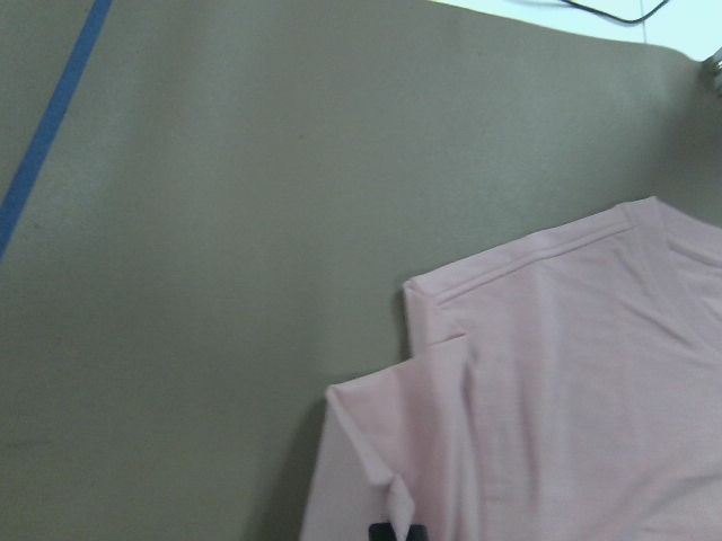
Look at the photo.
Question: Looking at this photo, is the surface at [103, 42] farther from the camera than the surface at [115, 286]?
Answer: Yes

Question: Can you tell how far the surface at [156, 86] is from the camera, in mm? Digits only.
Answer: 274

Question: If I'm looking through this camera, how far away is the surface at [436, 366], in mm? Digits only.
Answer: 244

